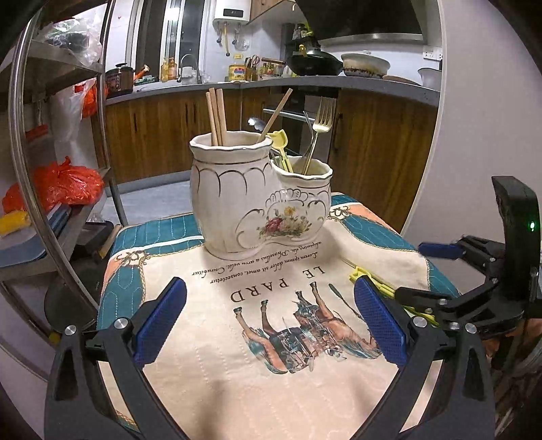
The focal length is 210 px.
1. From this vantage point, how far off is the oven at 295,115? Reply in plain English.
In this image, the depth of the oven at 295,115 is roughly 812 mm.
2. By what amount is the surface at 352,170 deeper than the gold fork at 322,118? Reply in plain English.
The range offset of the surface at 352,170 beyond the gold fork at 322,118 is 392 mm.
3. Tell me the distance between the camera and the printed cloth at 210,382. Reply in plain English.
The printed cloth at 210,382 appears at a camera distance of 120 mm.
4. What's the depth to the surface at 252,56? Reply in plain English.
From the lens, the surface at 252,56 is about 1526 mm away.
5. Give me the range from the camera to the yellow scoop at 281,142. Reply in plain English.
The z-distance from the camera to the yellow scoop at 281,142 is 254 mm.
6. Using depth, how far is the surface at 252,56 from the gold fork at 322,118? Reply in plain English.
Going straight from the surface at 252,56 to the gold fork at 322,118 covers 1924 mm.
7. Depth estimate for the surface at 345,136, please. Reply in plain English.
The camera's distance to the surface at 345,136 comes out to 654 mm.
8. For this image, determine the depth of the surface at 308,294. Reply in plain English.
From where the picture was taken, the surface at 308,294 is about 205 mm away.
